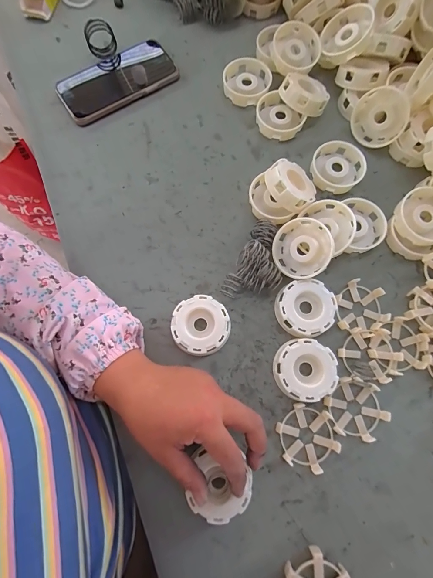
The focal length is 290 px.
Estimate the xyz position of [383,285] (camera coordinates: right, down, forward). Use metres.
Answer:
(0.204, -0.005, 0.354)

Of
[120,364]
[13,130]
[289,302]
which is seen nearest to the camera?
[120,364]

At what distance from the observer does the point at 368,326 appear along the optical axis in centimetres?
33.9

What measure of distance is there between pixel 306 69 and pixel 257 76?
2.76 inches

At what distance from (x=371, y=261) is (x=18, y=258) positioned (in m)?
0.395

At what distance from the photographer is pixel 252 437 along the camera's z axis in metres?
0.269

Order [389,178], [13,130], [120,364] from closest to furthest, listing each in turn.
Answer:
[120,364] < [389,178] < [13,130]

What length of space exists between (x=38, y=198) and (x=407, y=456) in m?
0.944

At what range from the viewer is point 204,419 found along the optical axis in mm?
242

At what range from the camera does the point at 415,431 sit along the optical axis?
1.018ft

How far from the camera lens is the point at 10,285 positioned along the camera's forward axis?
10.90 inches

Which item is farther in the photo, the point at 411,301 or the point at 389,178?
the point at 389,178

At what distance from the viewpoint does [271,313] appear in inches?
13.55

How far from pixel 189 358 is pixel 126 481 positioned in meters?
0.143

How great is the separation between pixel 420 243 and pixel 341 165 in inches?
5.43

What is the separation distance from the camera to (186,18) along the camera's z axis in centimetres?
44.7

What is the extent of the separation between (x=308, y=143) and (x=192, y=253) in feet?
0.739

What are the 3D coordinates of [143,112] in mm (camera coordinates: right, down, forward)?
(-103, -250, 412)

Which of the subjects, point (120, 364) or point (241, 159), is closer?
point (120, 364)

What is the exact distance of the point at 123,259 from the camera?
35.9 cm

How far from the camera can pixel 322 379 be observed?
0.306 meters

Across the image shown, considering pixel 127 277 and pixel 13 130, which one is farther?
pixel 13 130

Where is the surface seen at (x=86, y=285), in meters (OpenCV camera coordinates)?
(-0.140, -0.004, 0.313)
